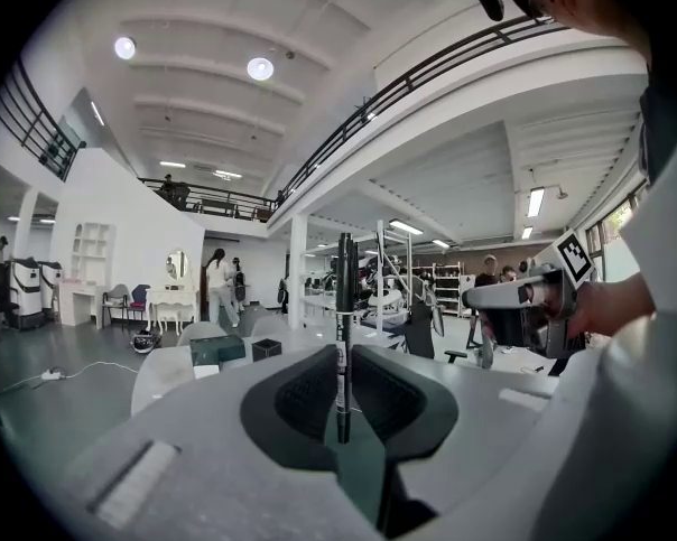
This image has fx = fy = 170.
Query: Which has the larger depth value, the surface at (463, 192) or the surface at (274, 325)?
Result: the surface at (463, 192)
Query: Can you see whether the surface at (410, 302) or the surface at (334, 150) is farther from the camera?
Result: the surface at (334, 150)
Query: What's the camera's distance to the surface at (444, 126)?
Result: 107 centimetres
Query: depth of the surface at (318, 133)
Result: 408 centimetres
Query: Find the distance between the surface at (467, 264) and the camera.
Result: 540 centimetres
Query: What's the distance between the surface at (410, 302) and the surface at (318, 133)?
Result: 509 centimetres
